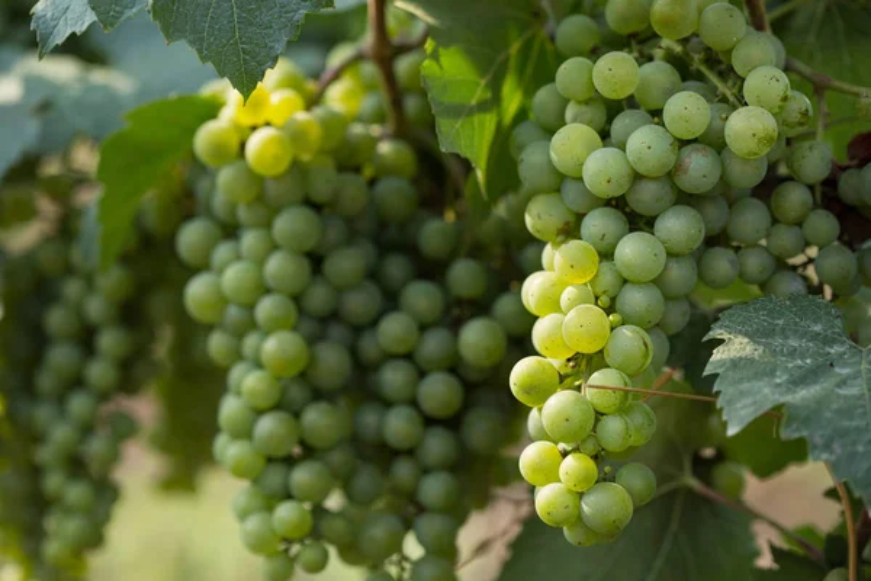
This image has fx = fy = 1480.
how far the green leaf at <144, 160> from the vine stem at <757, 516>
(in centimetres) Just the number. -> 22.4
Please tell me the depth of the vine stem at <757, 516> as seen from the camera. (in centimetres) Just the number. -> 45.1
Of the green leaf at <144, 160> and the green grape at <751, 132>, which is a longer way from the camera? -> green leaf
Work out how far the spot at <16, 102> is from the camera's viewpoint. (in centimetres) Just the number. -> 56.9
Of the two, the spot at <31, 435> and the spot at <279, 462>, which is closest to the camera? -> spot at <279, 462>
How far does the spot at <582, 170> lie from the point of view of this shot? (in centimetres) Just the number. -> 37.9
